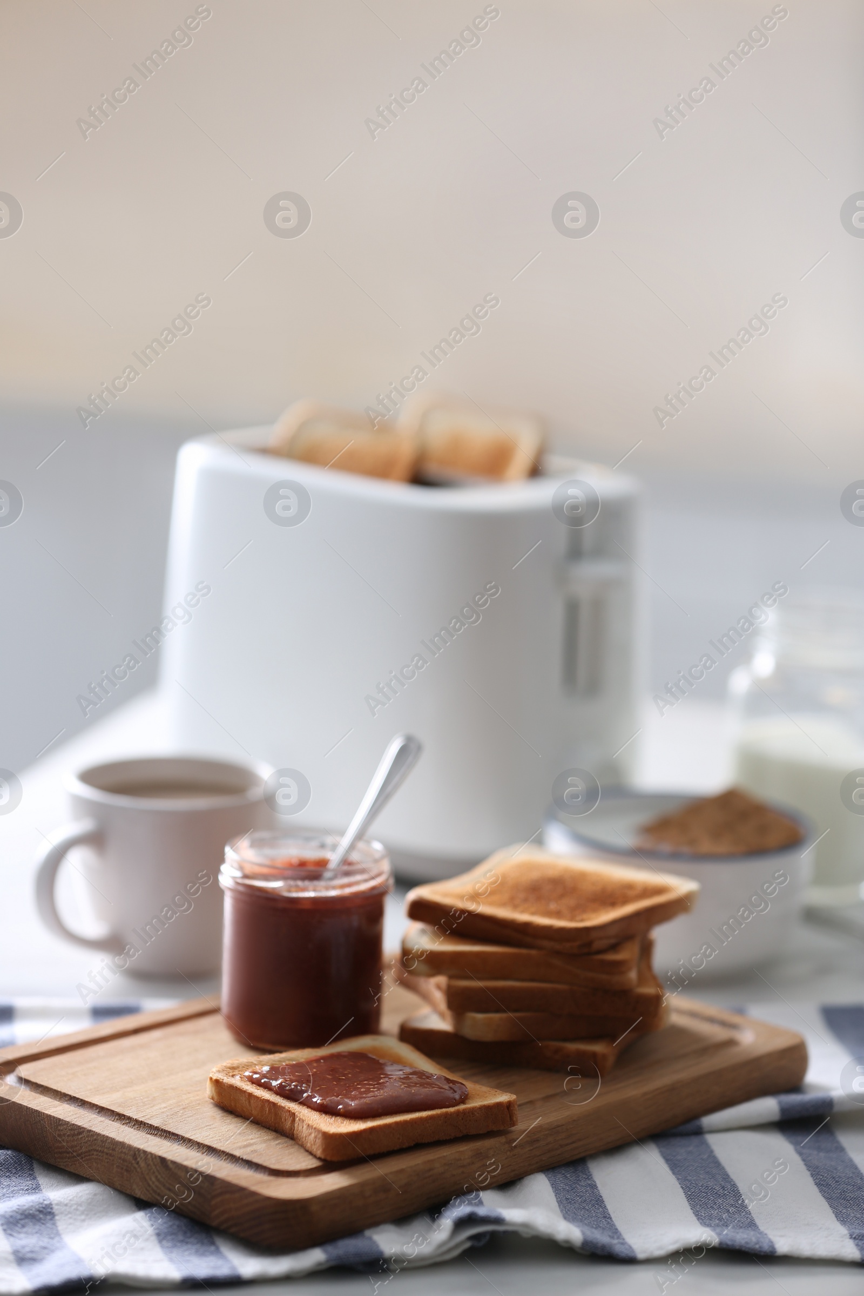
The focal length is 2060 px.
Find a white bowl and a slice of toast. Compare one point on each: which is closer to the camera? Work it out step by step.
White bowl: at (727, 885), depth: about 97.2 cm
Slice of toast: at (368, 1129), depth: about 74.8 cm
Compare the depths: 74.8 < 97.2
Closer to the camera: slice of toast
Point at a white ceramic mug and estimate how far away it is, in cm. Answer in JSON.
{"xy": [153, 856], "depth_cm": 95.3}
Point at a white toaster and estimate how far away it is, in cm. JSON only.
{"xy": [403, 638], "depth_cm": 107.9}
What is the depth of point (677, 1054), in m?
0.869
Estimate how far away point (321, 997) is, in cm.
85.1
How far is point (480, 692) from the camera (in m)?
1.072
